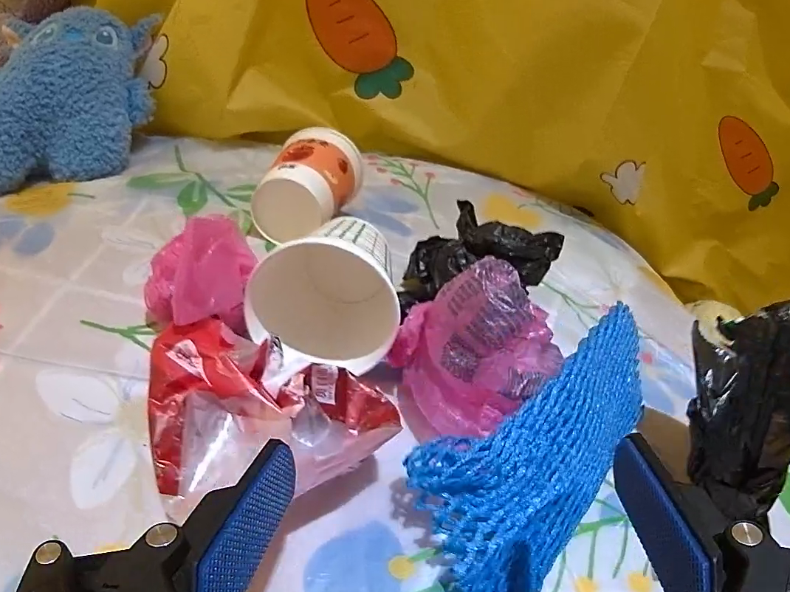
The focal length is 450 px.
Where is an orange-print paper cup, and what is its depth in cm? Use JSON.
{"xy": [314, 176], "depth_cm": 27.4}
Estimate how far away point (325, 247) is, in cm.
17.5
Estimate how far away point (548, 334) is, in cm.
19.2
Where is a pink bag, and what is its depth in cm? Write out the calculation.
Pixel: (474, 350)
Endpoints: (412, 398), (537, 307)
Apparent size = sqrt((537 - 412)**2 + (398 - 307)**2) = 155 px
Real size ~ 6.6 cm
Distance from the camera = focal length * real size / apparent size = 450 * 6.6 / 155 = 19.2 cm
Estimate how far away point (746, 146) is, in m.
0.518
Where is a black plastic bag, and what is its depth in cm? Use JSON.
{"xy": [437, 260], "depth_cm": 27.8}
